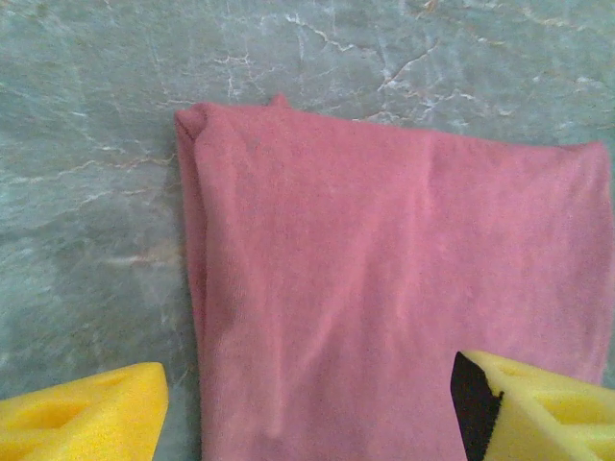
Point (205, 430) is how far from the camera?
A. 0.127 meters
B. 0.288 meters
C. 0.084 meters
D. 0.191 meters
A. 0.127 meters
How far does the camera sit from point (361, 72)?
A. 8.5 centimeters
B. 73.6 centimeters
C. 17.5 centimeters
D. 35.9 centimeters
C. 17.5 centimeters
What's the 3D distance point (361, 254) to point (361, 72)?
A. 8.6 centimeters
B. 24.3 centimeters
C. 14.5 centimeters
A. 8.6 centimeters
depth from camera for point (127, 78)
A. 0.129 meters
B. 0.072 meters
A. 0.129 meters
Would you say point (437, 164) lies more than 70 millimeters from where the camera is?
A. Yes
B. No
A. Yes
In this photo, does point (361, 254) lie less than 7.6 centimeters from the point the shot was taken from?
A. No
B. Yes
A. No
